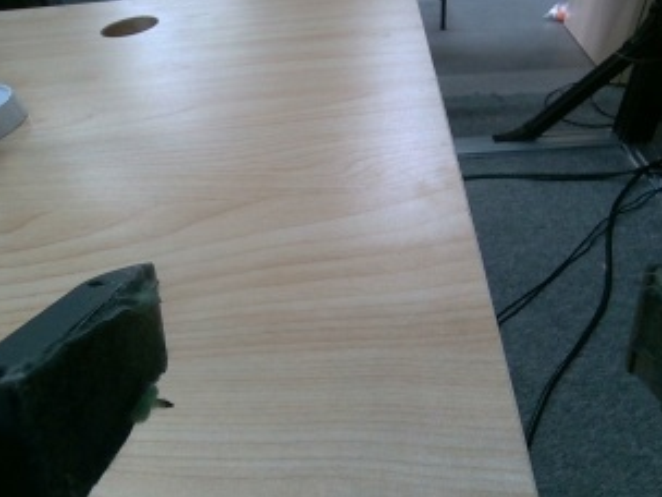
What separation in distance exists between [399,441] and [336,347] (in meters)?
0.038

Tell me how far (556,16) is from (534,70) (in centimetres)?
52.5

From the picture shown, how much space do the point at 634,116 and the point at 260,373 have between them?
1.471 m

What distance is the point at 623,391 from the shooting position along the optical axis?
81.1 cm

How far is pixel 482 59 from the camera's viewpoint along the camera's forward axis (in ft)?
5.822

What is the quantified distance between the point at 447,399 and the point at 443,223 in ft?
0.261

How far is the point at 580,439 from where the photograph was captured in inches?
30.09

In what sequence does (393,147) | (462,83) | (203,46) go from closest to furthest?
(393,147) < (203,46) < (462,83)

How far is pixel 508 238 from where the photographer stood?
1.096 m

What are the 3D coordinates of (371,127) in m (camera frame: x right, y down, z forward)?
(0.022, -0.065, 0.256)

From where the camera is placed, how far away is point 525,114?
57.75 inches

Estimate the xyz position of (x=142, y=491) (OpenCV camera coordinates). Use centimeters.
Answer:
(-5.2, 6.7, 13.2)

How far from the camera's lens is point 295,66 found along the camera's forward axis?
1.063 ft

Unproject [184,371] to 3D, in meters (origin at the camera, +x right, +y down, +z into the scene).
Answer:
(-0.048, 0.041, 0.158)

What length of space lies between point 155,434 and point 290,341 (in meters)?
0.049

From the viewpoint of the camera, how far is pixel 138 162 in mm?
257

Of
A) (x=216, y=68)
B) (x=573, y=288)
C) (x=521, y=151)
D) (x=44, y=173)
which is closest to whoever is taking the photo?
(x=44, y=173)

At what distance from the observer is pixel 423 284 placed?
6.78 inches

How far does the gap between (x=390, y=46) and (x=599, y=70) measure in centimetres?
117.3

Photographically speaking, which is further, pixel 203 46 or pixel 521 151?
pixel 521 151

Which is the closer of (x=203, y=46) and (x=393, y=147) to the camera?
(x=393, y=147)

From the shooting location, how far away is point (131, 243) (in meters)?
0.209
